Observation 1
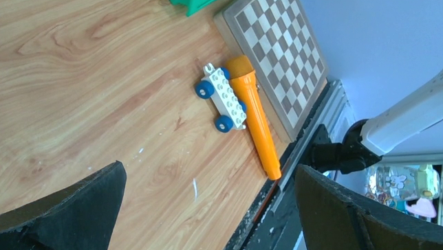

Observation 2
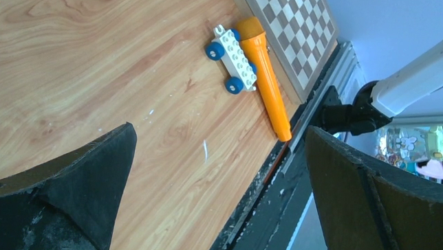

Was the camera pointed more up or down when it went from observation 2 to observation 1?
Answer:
up
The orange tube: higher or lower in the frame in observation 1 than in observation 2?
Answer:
lower
